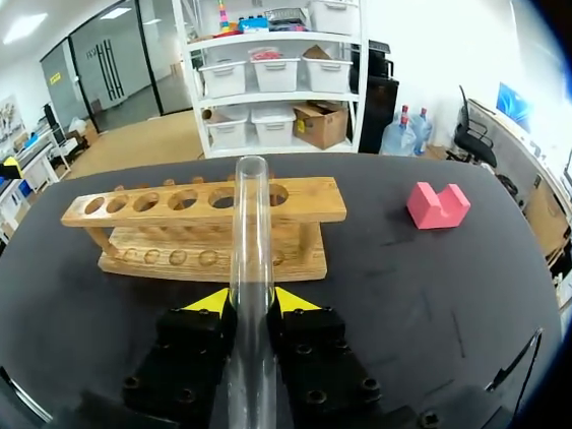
- Compare the depth of the wooden rack at pixel (207, 206) and the spot at (206, 72); which is closer to the camera?
- The wooden rack at pixel (207, 206) is closer to the camera.
- Compare the depth of the pink block at pixel (437, 204) and the spot at (232, 172); which is closer to the camera?
- The pink block at pixel (437, 204) is closer to the camera.
- Compare the depth of the spot at (166, 276) and the spot at (286, 71); which is closer to the camera?
- The spot at (166, 276) is closer to the camera.
- Compare the depth of the spot at (167, 251) and the spot at (288, 182); which is closer to the camera?
- The spot at (288, 182) is closer to the camera.
- Find the distance between the spot at (260, 382) and the camera. In millimeters, please.
- Roughly 76 millimetres.
- Between the spot at (286, 71) and the pink block at pixel (437, 204), how far is it (millimeters)?
- Somewhere around 1251 millimetres.
